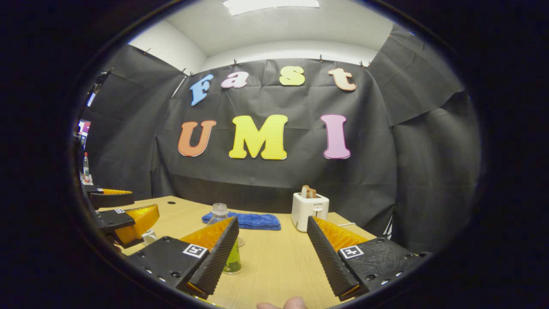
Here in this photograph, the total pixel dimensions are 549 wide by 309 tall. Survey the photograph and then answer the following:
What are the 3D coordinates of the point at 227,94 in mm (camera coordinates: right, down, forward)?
(-402, -593, 978)

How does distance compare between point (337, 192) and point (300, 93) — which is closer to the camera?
point (337, 192)

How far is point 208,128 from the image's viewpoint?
916mm

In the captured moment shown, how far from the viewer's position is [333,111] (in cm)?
79.4

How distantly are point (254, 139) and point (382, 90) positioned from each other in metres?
1.095

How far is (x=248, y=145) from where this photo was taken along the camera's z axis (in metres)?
0.838

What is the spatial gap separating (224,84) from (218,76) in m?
0.218

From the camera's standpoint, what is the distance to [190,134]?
930mm

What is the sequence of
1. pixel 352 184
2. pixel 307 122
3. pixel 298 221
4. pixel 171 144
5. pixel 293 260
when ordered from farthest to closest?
pixel 171 144 > pixel 307 122 > pixel 352 184 > pixel 298 221 > pixel 293 260

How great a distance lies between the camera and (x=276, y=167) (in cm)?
78.4

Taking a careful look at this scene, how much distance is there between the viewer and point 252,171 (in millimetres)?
798

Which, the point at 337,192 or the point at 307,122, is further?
the point at 307,122

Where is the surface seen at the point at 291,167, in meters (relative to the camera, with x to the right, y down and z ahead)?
(0.091, 0.062, 0.769)

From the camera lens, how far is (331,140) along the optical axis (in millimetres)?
739

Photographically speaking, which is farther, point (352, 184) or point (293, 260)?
point (352, 184)

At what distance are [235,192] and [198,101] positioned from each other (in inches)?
37.80

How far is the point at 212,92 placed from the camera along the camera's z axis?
101.6 centimetres

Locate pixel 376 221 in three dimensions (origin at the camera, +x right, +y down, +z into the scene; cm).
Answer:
(63.9, 45.7, 60.3)

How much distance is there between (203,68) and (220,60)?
25.9 centimetres

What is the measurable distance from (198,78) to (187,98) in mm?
348

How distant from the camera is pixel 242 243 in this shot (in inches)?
14.57

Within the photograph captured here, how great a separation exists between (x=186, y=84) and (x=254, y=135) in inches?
49.00

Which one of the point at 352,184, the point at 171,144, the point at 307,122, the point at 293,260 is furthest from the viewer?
the point at 171,144
